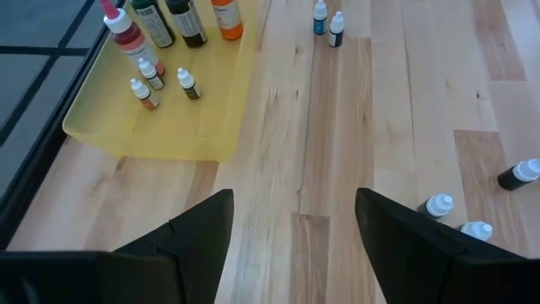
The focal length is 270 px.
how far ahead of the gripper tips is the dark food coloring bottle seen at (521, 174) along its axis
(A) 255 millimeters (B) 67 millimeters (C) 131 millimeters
C
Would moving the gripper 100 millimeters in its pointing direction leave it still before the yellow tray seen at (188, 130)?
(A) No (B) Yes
B
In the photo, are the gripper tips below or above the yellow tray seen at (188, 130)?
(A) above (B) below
B
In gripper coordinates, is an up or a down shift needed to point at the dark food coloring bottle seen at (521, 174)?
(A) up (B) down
B
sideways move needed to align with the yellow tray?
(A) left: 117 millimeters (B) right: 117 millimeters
A
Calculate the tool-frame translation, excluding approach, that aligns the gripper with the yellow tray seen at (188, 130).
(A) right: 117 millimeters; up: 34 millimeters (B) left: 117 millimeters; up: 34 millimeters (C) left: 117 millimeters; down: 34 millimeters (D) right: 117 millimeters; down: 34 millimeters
C
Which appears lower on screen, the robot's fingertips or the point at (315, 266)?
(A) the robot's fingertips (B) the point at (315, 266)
B
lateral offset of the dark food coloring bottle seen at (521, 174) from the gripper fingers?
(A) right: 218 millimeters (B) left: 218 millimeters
A
